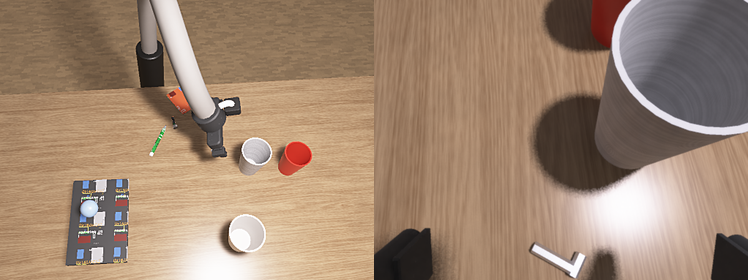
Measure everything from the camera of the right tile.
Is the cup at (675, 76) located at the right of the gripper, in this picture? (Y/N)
Y
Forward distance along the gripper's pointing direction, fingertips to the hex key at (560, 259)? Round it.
3 inches in the pointing direction.
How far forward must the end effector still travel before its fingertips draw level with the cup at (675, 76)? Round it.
About 3 inches, forward only.
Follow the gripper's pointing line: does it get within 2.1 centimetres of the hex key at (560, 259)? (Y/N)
N
